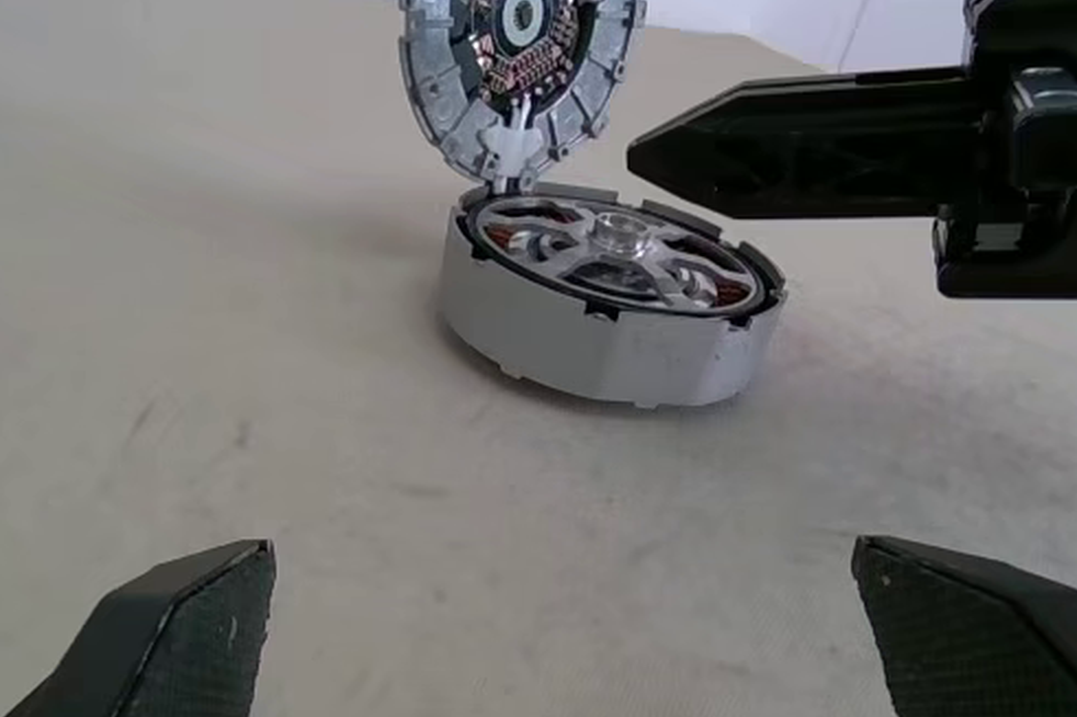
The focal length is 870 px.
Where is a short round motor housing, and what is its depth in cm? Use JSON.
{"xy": [597, 299], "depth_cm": 20.9}
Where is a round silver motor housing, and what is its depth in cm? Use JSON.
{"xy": [588, 347], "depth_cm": 21.3}
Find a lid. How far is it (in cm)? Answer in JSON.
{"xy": [516, 44], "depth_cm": 23.9}
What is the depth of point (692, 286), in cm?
22.7
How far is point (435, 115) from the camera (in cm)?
23.4
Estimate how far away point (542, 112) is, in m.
0.25
